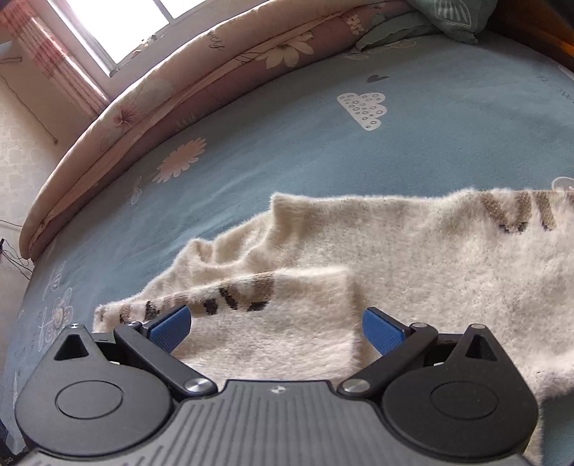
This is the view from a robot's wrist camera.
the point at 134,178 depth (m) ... 0.641
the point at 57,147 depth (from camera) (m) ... 1.704
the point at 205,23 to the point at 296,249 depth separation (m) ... 1.245
